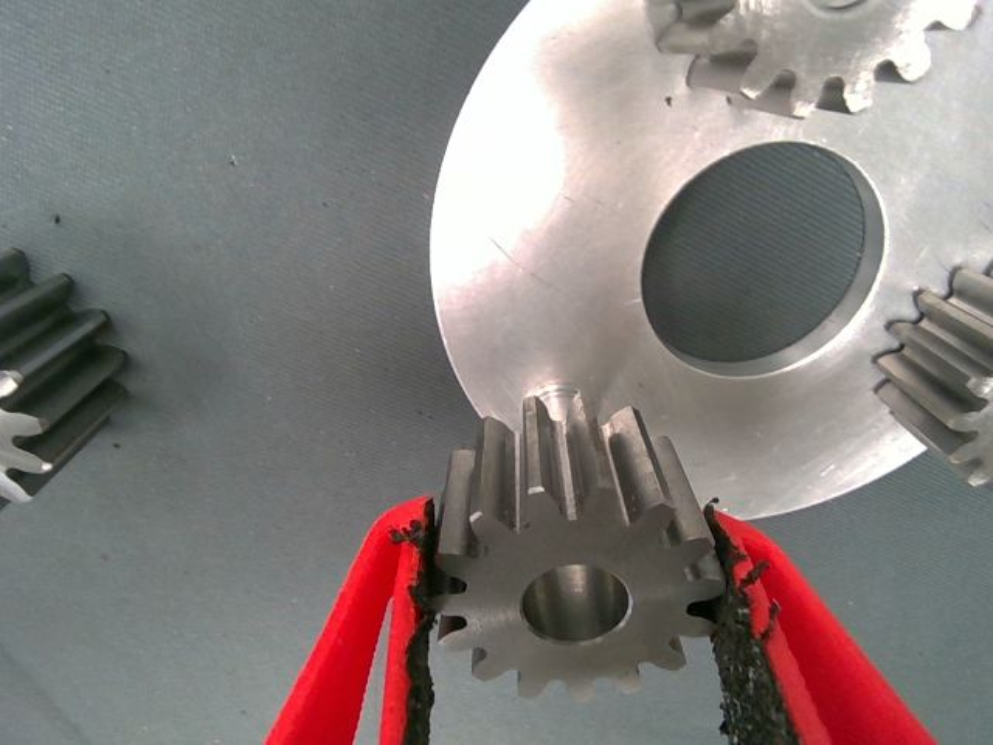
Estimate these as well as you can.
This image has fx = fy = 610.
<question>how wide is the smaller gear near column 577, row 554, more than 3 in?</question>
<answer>no</answer>
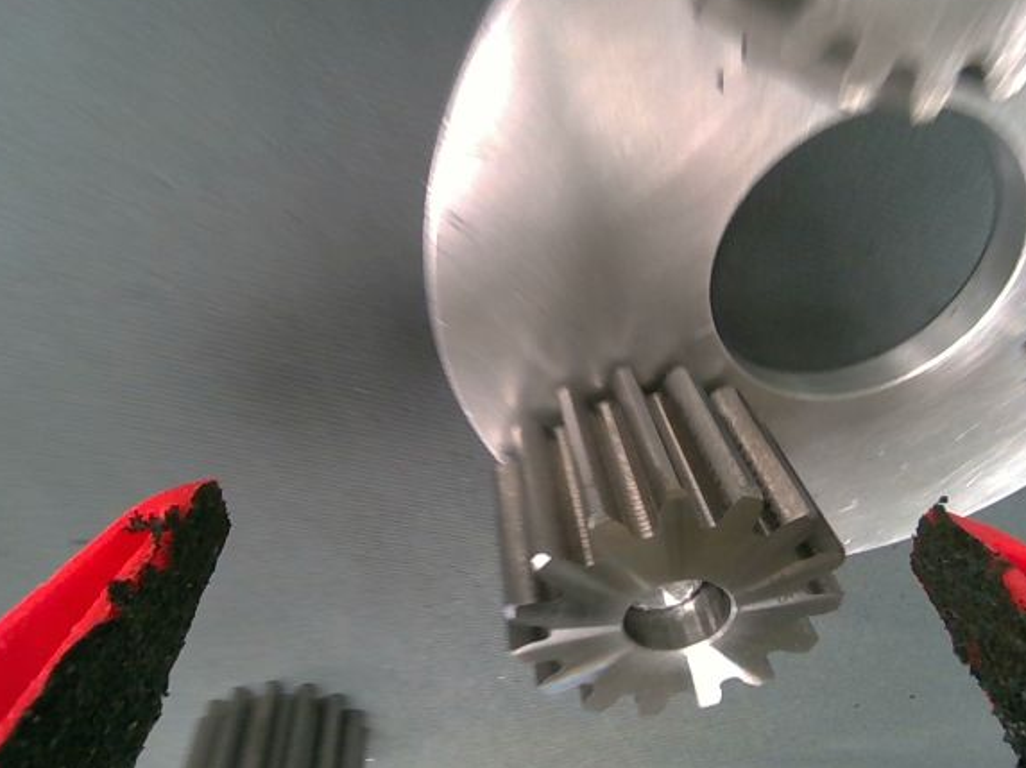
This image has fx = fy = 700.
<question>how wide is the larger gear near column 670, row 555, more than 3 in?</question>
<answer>no</answer>
